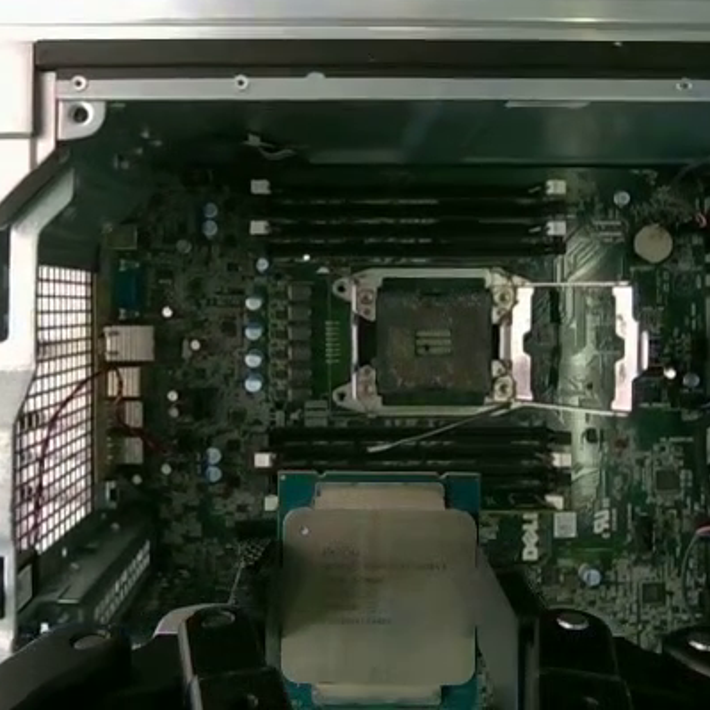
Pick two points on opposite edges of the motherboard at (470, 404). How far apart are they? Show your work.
True span: about 29.4 cm
Opposite edges: (108, 397), (690, 409)
Span in the image = sqrt((690 - 108)^2 + (409 - 397)^2) = 582 px
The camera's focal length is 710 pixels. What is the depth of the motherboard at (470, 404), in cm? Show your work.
Distance = focal length * true span / span in the image = 710 * 29.4 / 582 = 35.9 cm
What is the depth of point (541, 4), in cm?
39.1
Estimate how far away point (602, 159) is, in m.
0.349
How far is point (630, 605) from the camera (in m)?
0.362
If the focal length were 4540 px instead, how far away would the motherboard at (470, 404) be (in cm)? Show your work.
Distance = focal length * true span / span in the image = 4540 * 29.4 / 582 = 229.3 cm
